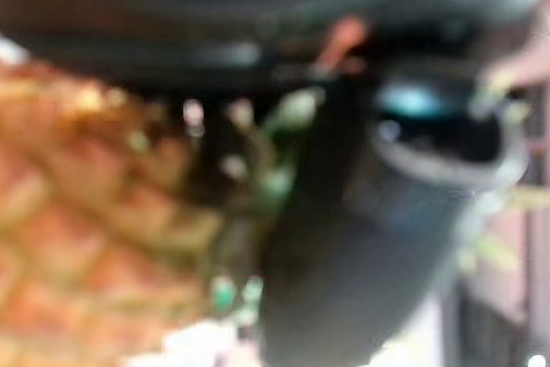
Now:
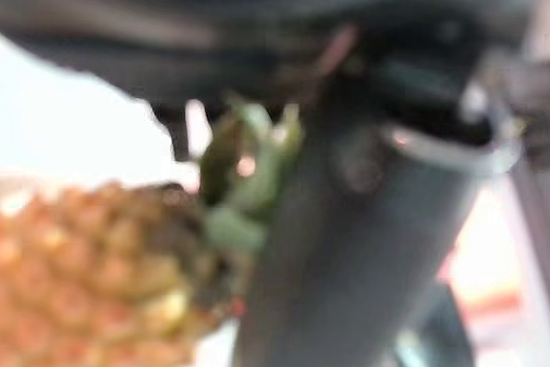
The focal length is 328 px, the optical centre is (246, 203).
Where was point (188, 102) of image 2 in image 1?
on the gripper
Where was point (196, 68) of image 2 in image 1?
on the gripper
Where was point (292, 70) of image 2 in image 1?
on the gripper
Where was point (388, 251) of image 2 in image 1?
on the gripper
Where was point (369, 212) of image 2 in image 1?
on the gripper
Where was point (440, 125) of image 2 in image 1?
on the gripper
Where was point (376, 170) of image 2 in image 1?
on the gripper
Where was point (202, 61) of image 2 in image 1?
on the gripper
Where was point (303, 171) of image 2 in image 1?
on the gripper
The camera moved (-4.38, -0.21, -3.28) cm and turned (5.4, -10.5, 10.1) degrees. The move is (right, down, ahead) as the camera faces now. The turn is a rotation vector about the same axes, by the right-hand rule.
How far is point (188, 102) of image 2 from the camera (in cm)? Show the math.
Match in image 1: it moves with the camera, so can't triangulate
Estimated depth ~ 7.1 cm
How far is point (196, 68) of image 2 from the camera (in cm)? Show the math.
Match in image 1: it moves with the camera, so can't triangulate
Estimated depth ~ 5.5 cm
